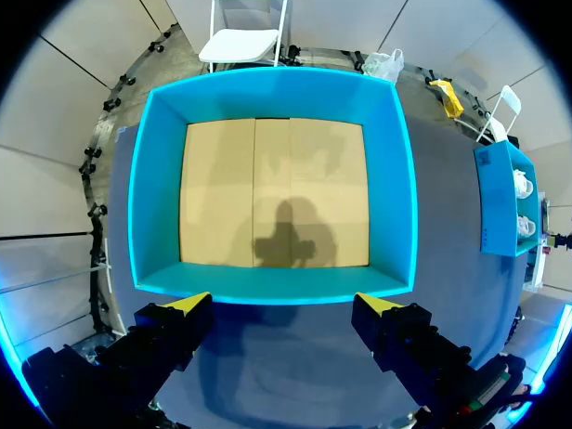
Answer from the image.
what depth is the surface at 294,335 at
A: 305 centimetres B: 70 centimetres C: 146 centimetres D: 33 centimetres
D

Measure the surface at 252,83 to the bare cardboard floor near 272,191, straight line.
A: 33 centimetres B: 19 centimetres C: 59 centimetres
B

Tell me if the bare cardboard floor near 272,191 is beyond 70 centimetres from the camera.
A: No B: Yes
A

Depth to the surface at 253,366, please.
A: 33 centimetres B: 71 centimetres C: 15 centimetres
A

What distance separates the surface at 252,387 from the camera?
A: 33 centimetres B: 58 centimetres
A

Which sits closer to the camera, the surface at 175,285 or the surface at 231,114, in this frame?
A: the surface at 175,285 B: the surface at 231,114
A

